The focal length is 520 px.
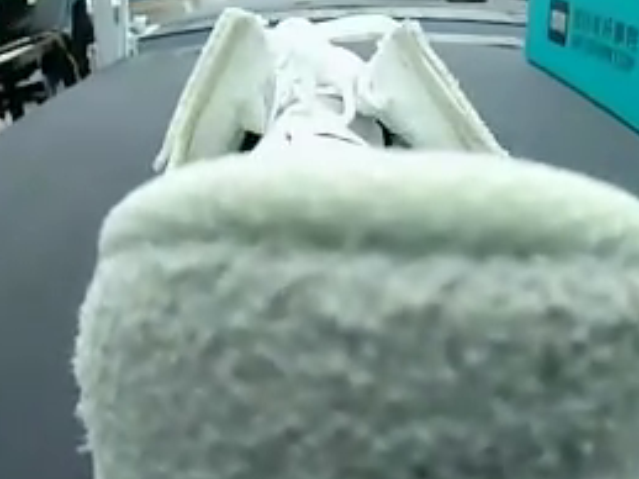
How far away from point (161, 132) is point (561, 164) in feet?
1.038

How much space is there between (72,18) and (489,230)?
2.842 m

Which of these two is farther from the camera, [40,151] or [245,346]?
[40,151]

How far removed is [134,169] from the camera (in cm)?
35.5

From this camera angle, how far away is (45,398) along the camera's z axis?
0.548 feet

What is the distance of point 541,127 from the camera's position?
0.395m

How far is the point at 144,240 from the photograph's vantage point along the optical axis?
0.048 meters

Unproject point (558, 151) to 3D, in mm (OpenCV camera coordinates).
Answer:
(171, -67, 344)

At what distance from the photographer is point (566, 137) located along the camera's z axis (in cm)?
37.2

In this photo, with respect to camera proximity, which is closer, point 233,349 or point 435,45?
point 233,349

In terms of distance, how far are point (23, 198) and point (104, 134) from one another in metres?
0.126

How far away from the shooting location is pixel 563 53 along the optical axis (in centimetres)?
52.6

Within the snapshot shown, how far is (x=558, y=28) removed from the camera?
532 mm

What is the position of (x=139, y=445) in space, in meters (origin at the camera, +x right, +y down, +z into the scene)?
(-0.019, 0.021, 0.048)

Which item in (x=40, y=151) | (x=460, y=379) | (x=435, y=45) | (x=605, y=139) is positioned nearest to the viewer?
(x=460, y=379)

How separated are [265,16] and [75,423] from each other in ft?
4.221

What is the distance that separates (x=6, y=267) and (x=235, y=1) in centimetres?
196.8

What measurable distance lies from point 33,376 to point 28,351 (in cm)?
1.7

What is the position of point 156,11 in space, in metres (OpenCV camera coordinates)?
(-1.345, -1.894, 3.836)

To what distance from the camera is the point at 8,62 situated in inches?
57.48

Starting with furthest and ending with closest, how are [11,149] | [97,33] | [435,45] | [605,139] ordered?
[97,33] → [435,45] → [11,149] → [605,139]

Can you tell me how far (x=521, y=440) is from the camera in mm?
42

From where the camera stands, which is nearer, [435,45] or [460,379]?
[460,379]
